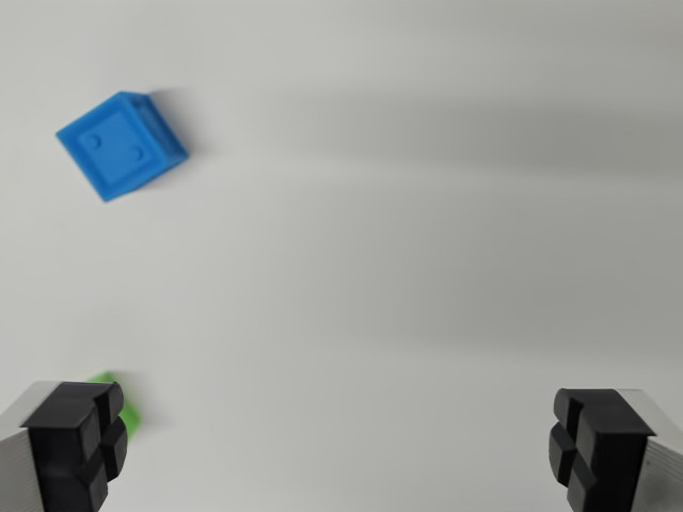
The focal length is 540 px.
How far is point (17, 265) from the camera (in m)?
0.426
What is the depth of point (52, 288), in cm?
43.0
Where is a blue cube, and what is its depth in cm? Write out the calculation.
Location: (122, 144)
Endpoints: (83, 171), (162, 118)
Size in pixels = sqrt((162 - 83)^2 + (171 - 118)^2) = 95 px
Actual size ≈ 6.6 cm
Depth = focal length * actual size / size in pixels = 540 * 6.6 / 95 = 37.5 cm
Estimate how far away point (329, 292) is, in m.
0.434
